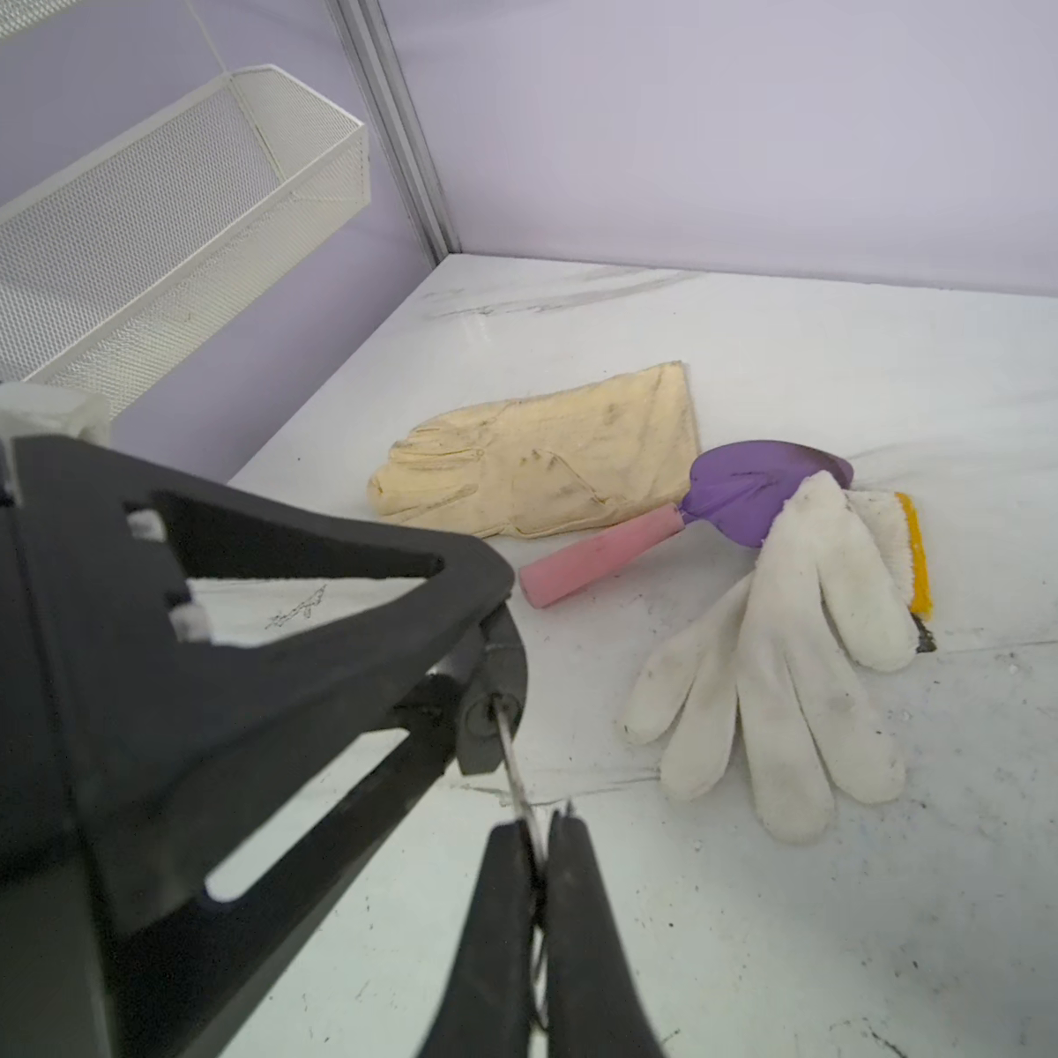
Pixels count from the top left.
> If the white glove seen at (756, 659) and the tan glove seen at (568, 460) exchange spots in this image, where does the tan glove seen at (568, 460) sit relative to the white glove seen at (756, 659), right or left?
Right
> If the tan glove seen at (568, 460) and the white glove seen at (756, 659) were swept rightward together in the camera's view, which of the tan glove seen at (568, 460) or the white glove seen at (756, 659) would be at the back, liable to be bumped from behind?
The tan glove
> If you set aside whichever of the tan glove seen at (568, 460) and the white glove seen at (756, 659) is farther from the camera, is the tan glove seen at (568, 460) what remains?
No
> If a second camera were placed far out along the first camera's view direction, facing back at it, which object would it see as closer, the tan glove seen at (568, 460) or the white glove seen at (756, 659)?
The tan glove
